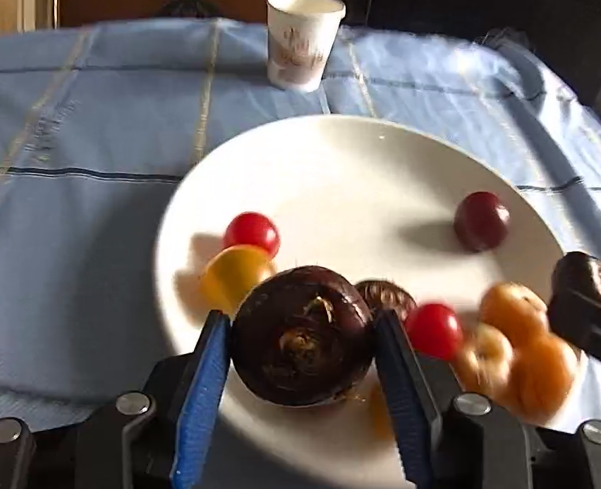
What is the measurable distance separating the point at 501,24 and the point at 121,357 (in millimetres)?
1342

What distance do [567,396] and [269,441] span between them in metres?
0.153

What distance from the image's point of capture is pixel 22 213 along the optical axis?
0.825 ft

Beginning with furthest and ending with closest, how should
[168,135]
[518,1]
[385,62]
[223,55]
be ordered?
[518,1] → [385,62] → [223,55] → [168,135]

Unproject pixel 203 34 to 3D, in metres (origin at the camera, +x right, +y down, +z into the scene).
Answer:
(-0.111, -0.236, 0.442)

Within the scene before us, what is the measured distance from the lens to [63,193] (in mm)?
268

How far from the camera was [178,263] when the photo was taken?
0.212 meters

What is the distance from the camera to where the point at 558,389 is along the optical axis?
0.601 ft

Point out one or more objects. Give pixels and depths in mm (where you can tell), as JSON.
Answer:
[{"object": "dark plum", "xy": [479, 220], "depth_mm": 268}, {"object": "white paper cup", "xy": [302, 39], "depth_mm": 355}, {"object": "dark brown water chestnut", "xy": [305, 348]}, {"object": "white plate", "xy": [344, 160], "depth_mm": 312}]

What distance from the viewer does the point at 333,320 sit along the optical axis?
113mm

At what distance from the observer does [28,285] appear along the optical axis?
21.9 centimetres

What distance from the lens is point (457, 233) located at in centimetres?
28.2

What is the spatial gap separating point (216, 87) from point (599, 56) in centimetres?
148.6

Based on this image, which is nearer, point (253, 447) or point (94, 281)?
point (253, 447)

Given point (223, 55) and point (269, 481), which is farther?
point (223, 55)

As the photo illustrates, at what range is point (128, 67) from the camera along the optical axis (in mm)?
387

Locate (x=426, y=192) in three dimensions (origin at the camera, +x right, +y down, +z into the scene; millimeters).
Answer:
(94, -38, 314)

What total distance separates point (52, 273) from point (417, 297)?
22.1 centimetres
